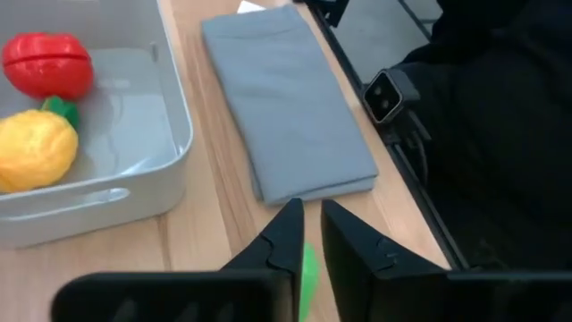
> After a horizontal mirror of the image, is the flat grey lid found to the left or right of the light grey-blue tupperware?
left
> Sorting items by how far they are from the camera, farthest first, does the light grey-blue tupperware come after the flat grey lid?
yes
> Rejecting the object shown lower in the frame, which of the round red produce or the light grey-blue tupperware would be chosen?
the round red produce
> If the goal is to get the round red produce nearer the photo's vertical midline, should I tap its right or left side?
left
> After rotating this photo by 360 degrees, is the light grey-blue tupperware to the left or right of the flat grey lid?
left
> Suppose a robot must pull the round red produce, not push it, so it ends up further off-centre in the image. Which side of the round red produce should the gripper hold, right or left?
left
